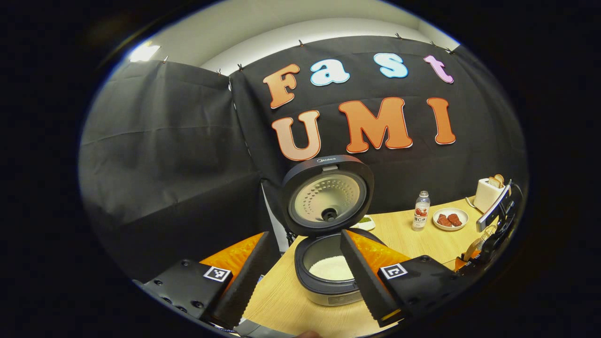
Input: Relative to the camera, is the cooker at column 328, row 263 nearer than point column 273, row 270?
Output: Yes.
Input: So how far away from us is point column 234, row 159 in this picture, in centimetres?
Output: About 87.7 centimetres.
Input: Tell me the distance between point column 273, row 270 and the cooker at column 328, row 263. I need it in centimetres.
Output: About 21.5 centimetres.
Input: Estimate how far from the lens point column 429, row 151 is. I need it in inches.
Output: About 20.3 inches.
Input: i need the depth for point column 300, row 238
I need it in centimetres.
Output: About 63.1 centimetres.
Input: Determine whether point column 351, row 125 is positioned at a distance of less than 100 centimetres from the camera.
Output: Yes.
